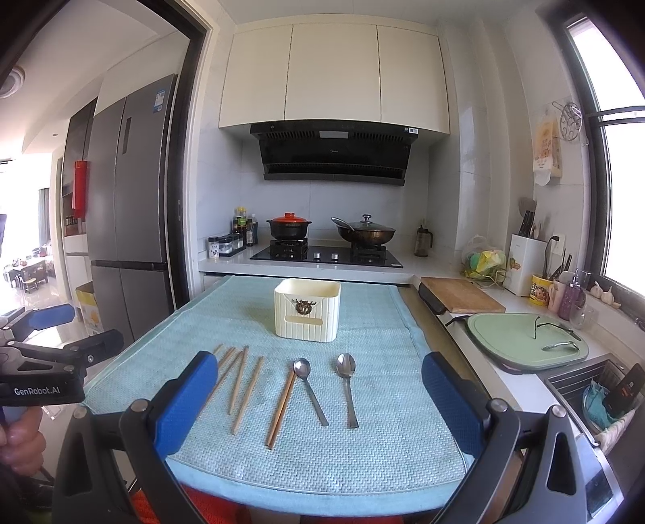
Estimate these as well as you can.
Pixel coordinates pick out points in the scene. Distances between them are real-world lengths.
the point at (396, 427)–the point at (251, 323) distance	19.4 inches
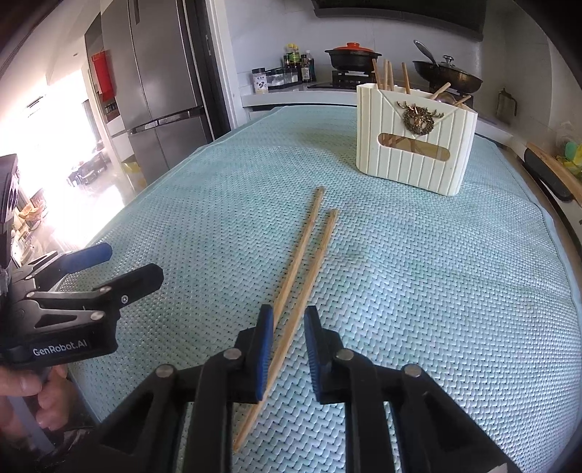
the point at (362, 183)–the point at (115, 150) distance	111.7 inches
